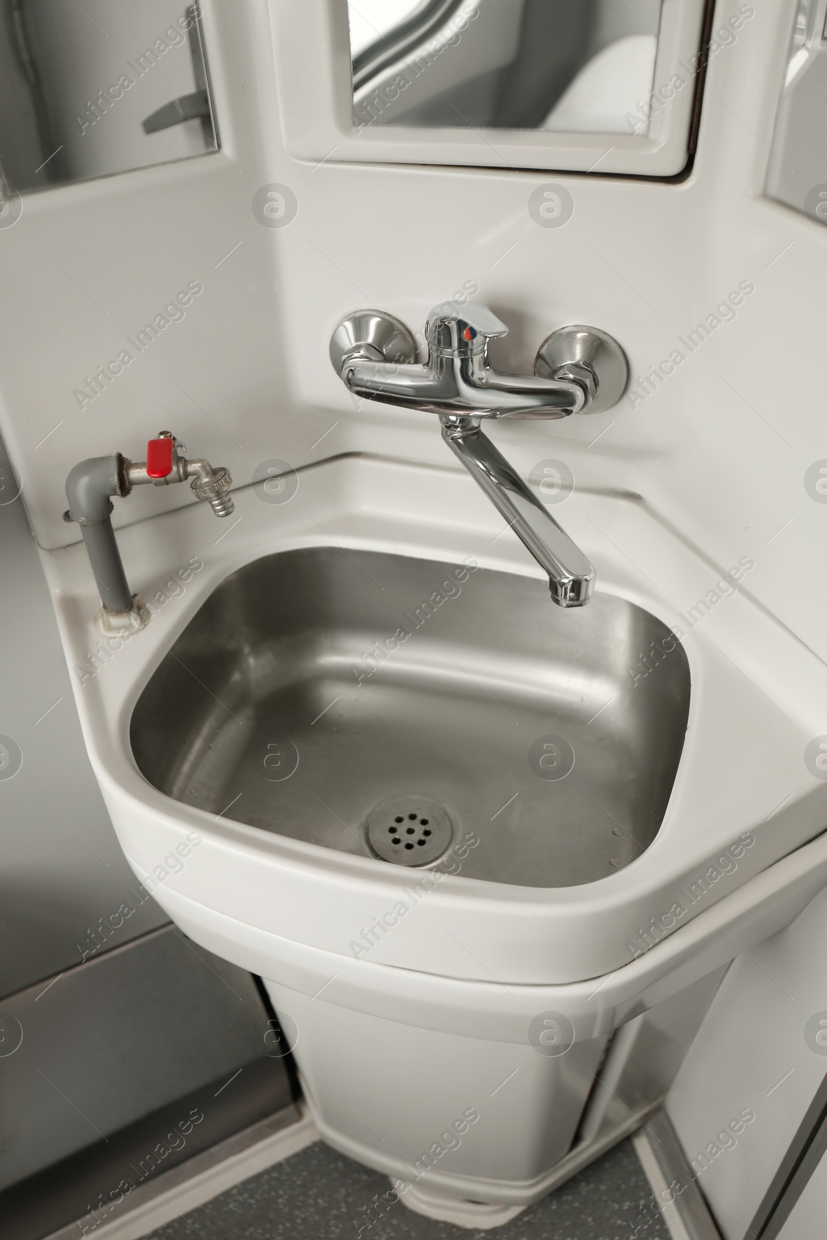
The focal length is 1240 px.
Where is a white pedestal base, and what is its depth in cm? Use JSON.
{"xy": [459, 1209], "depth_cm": 116.1}
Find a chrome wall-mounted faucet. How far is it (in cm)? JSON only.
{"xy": [489, 396], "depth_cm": 81.1}
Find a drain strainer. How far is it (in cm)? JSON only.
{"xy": [409, 830], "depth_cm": 92.2}
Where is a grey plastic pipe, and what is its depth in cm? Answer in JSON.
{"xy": [98, 525], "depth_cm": 84.1}
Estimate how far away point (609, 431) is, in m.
0.90
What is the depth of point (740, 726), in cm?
80.2
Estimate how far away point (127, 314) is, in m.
0.85
